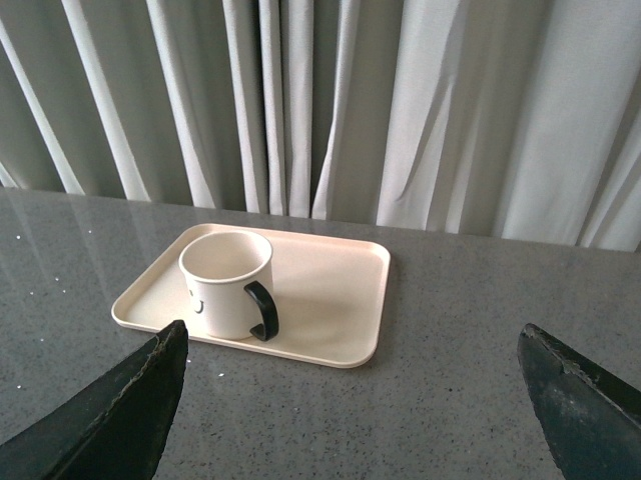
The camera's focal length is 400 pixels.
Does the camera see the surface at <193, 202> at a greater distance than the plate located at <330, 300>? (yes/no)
Yes.
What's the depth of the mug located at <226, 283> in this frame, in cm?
I'd say 37.8 cm.
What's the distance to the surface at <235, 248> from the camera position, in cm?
Close to 45.0 cm.
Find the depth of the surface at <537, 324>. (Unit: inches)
Estimated at 18.5 in.
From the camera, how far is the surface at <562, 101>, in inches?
18.6 in, roughly.
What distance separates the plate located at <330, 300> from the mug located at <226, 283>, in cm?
Somewhere around 16.8 cm.
